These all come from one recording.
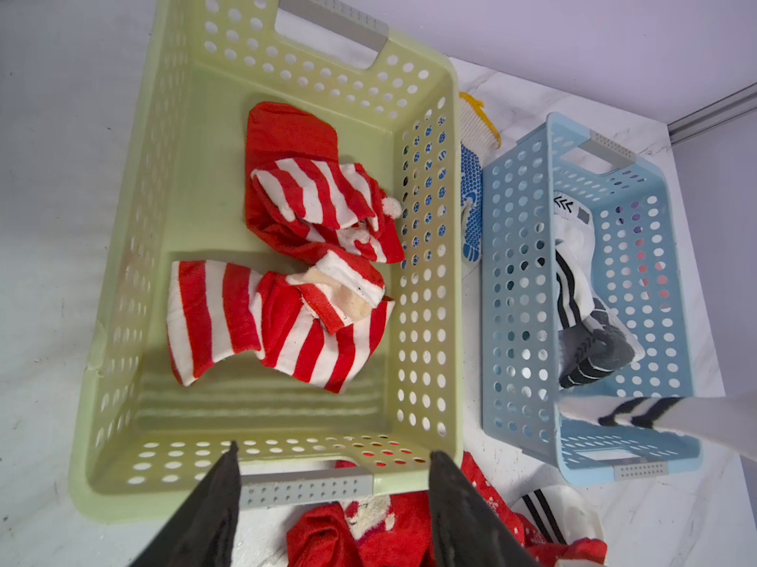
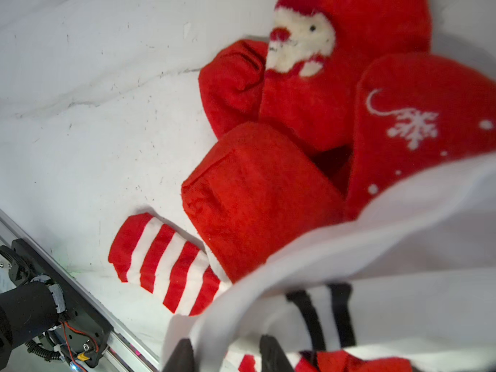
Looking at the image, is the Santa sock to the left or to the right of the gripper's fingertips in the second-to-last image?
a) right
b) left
b
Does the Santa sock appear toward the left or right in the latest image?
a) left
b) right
b
